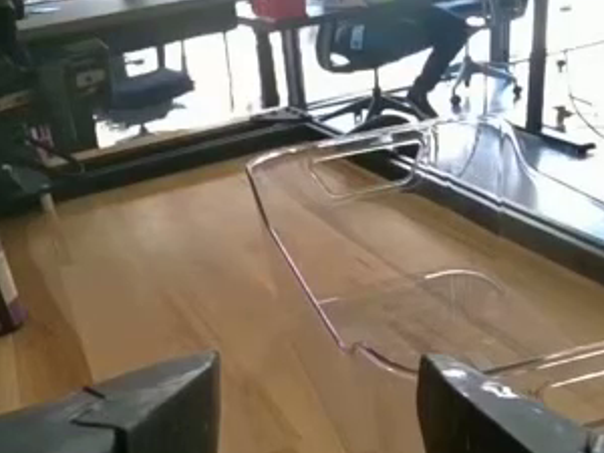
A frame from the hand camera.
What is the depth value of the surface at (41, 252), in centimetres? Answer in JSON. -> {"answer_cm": 57.2}
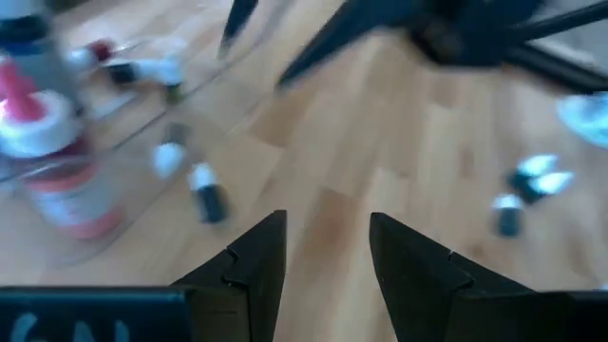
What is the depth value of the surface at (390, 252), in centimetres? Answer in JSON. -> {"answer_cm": 8.8}
